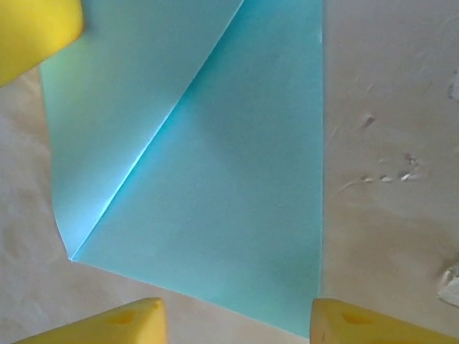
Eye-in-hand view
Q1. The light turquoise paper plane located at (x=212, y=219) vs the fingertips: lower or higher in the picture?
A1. Higher

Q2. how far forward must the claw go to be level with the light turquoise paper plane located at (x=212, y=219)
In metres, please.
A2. 0.028

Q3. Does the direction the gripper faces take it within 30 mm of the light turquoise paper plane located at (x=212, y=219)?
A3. Yes

